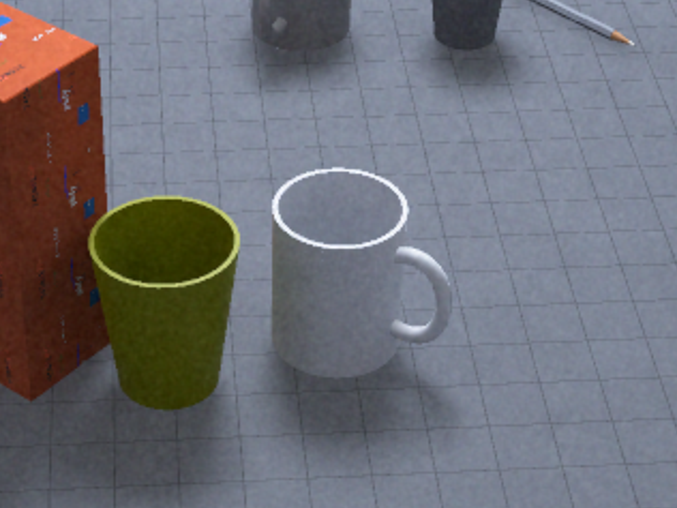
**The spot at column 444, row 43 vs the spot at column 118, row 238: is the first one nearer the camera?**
nope

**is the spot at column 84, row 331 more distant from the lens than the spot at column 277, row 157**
nope

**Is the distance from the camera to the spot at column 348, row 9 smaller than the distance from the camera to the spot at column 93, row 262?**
nope

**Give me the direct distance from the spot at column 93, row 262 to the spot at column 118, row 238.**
~0.04 meters

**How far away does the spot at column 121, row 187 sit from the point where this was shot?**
~1.32 meters

